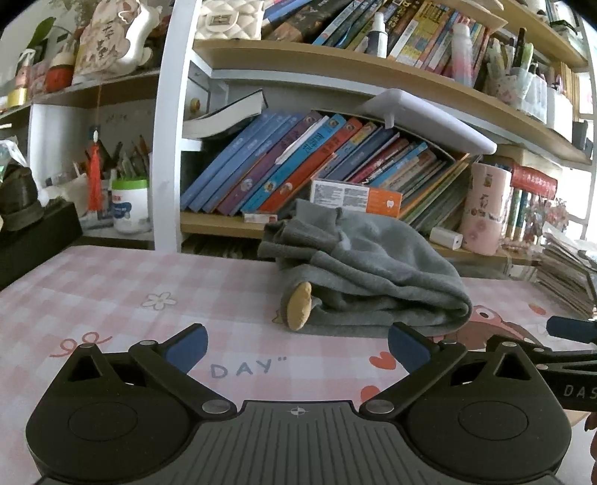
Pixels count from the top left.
What's the depth of the green lid located at 130,184 in this frame? Report lengths in inches. No need to be exact. Number only. 17
What's the depth of the point at 505,321 in this frame? Report lengths in inches. No need to be exact. Number only. 12
What's the depth of the point at 499,302 in this frame? Report lengths in inches. No need to be exact. Number only. 14
What's the depth of the point at 200,52 in this frame? Report lengths in inches. No need to be exact. Number only. 13
What's the depth of the point at 462,258 in this frame? Report lengths in inches. No need to be exact. Number only. 18
What's the depth of the point at 328,136 in this frame? Report lengths in inches. No need to be exact. Number only. 17
What is the Euclidean distance between the green lid located at 130,184 and the point at 237,300? Report lengths in inches. No need to be exact. Number only. 13
